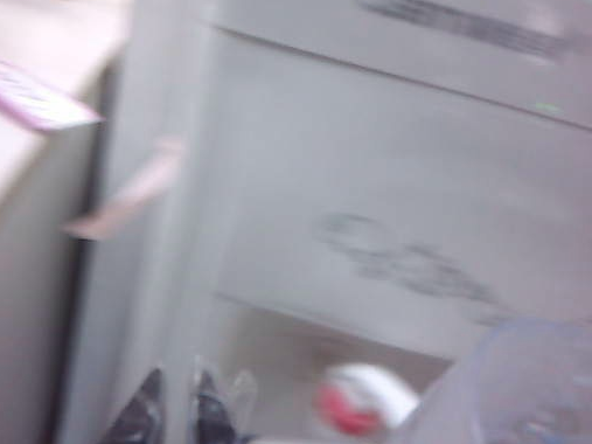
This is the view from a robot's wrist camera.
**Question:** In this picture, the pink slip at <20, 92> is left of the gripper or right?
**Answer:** That's left.

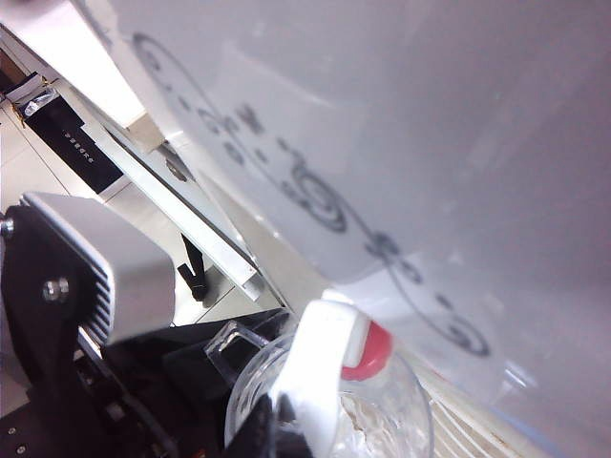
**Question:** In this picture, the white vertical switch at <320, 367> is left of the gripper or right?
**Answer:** That's right.

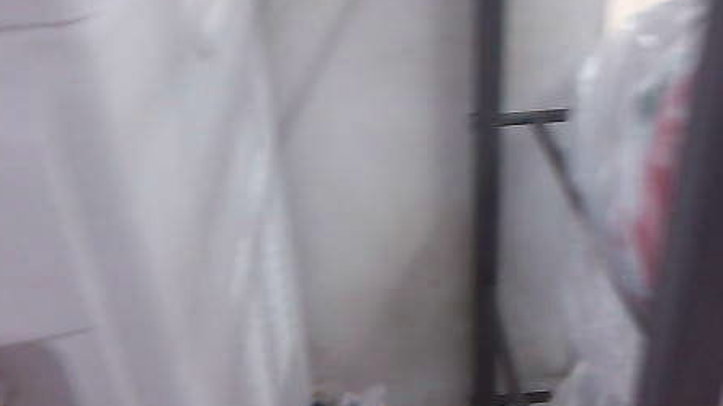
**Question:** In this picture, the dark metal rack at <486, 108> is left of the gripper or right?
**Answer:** That's right.

